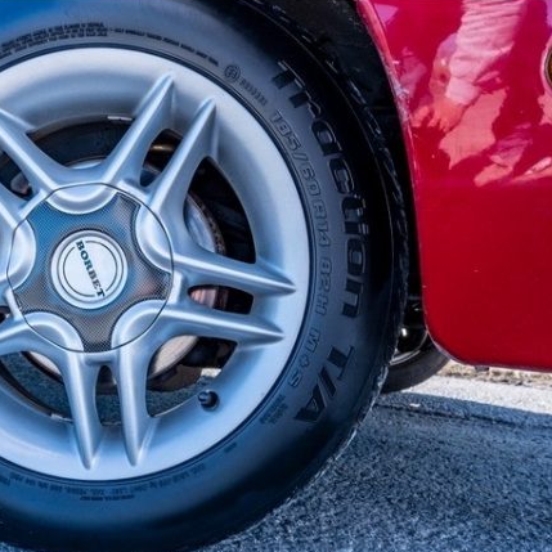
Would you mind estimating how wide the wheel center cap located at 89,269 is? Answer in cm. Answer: about 7.3 cm
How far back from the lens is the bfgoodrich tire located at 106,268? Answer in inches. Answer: about 36.4 in
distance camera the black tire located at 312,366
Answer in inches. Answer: about 35.0 in
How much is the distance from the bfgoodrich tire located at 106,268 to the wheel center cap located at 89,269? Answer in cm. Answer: about 1.6 cm
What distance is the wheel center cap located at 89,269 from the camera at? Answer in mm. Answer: about 926 mm
